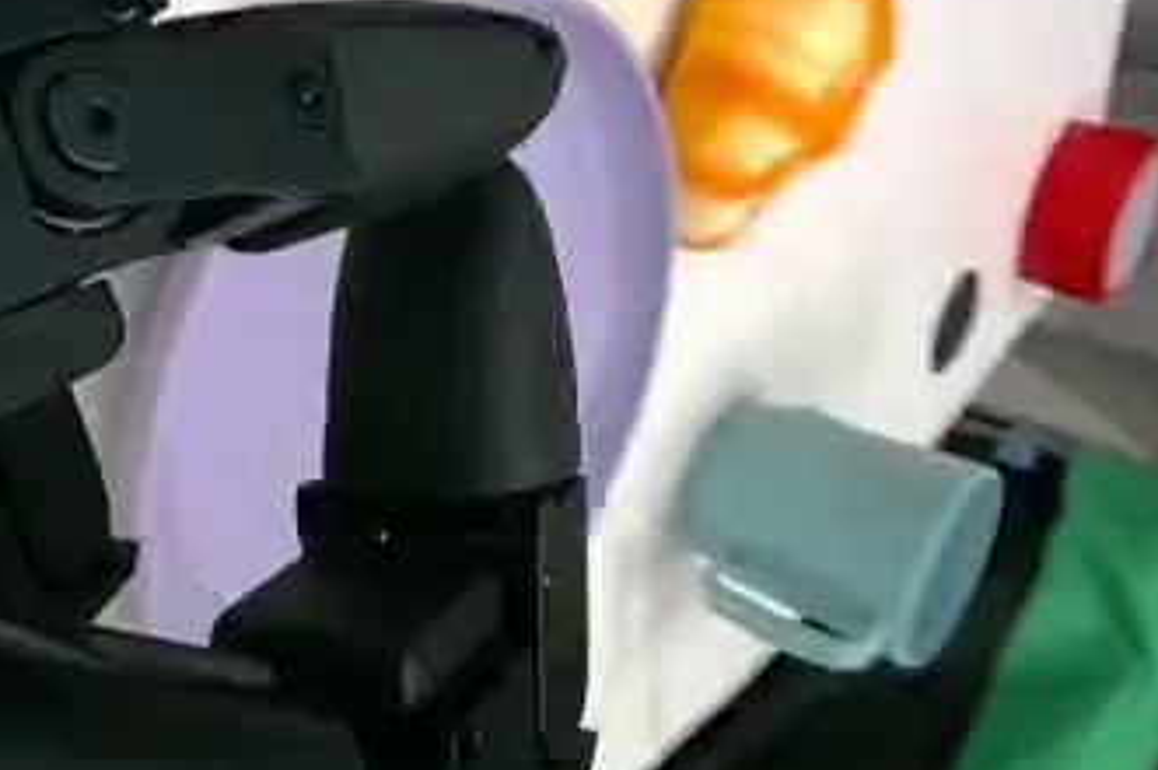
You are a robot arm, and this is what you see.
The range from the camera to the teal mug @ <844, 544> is 47.5 centimeters.
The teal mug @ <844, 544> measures 11.2 centimeters across.
